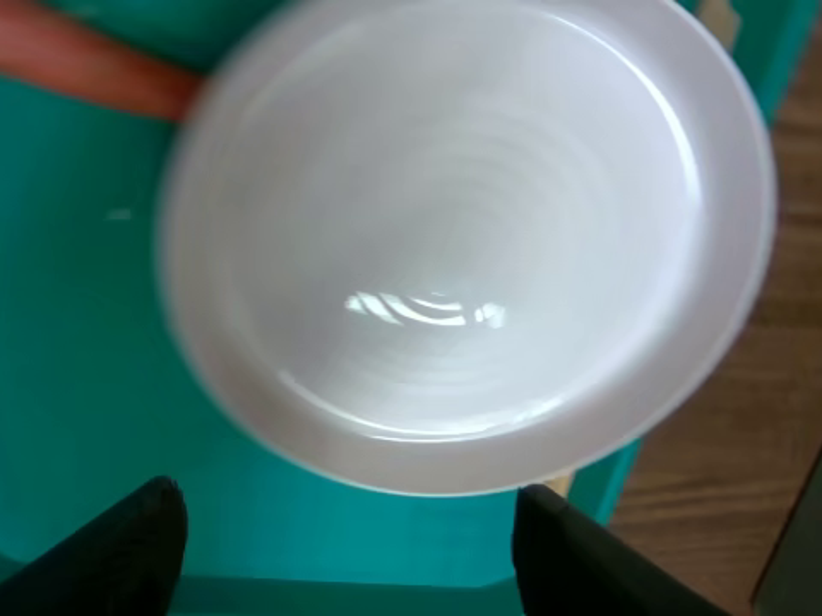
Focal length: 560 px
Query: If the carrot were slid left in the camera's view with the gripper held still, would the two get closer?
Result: no
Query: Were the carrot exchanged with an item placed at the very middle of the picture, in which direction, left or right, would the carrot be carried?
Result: right
